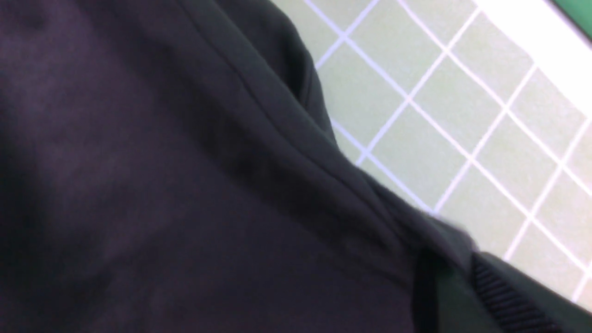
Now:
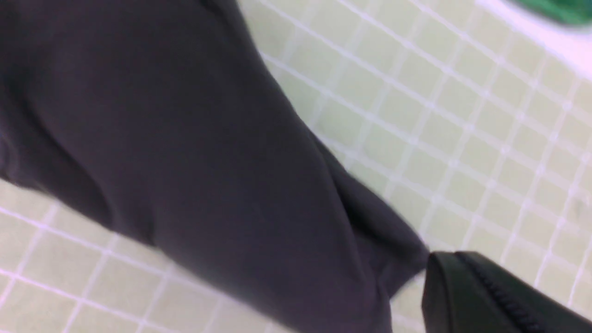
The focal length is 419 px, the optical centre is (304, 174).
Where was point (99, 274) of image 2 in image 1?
out of view
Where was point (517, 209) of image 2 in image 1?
out of view
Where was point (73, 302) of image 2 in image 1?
out of view
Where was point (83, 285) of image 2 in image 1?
out of view
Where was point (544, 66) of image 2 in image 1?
out of view
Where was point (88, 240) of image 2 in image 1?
out of view
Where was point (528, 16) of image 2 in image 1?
out of view
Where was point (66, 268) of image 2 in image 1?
out of view
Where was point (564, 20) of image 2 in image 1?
out of view
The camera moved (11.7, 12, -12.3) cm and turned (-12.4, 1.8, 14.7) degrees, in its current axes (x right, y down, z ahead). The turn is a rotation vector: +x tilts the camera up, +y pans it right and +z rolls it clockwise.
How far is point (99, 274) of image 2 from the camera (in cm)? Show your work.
Match in image 1: out of view, so can't triangulate
Depth by eye ≈ 31.5 cm
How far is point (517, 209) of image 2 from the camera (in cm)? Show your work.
Match in image 1: out of view, so can't triangulate
Depth by eye ≈ 42.3 cm
